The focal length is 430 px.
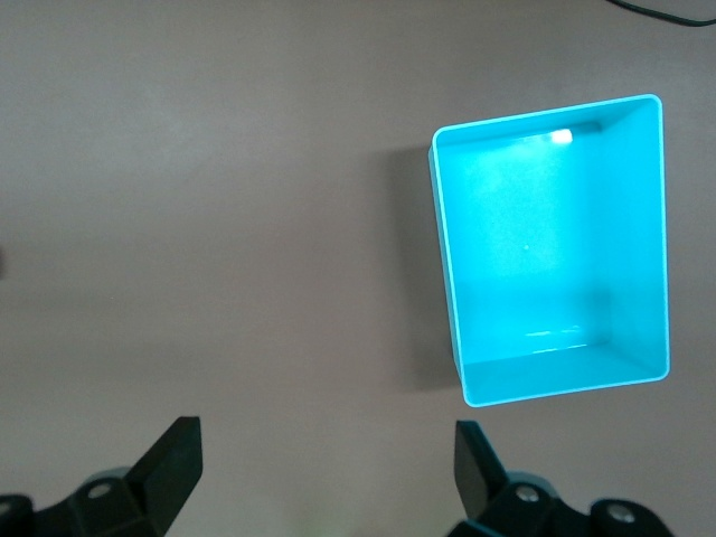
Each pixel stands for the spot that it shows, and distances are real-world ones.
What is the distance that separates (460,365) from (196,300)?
0.359 m

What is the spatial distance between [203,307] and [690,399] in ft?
2.298

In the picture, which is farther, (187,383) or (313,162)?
(187,383)

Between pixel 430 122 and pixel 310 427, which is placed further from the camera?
pixel 310 427

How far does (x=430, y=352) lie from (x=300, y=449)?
0.776 ft

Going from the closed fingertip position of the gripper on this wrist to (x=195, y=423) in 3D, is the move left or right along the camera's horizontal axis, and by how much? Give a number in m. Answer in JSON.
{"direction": "left", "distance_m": 0.045}

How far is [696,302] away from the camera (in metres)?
0.588

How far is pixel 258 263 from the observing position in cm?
58.1

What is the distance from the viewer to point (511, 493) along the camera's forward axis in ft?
0.344

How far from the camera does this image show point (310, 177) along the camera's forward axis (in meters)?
0.562

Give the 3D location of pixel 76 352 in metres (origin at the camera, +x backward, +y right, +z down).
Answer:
(-0.605, -0.401, 0.117)

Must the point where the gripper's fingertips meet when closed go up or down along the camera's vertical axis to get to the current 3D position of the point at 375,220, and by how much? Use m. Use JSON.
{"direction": "up", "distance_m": 0.125}

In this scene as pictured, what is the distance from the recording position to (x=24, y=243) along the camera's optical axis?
579 mm

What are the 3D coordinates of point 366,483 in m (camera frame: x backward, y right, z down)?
(-0.638, 0.008, 0.316)

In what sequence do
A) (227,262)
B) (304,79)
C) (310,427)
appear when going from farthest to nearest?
1. (310,427)
2. (227,262)
3. (304,79)

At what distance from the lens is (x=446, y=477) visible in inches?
25.01

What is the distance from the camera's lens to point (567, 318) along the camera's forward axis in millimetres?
591

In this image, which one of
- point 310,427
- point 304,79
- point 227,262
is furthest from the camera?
point 310,427

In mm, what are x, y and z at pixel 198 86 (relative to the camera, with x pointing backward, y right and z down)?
(-543, -205, -232)

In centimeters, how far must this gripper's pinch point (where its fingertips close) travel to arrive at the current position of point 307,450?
51.2

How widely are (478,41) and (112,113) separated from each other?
47.1 centimetres

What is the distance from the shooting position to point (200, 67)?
53.9 centimetres

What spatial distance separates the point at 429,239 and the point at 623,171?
0.255m

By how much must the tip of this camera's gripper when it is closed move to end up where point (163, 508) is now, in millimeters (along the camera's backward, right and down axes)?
(43, -45, 7)

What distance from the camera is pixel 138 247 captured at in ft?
1.899

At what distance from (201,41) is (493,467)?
1.920ft
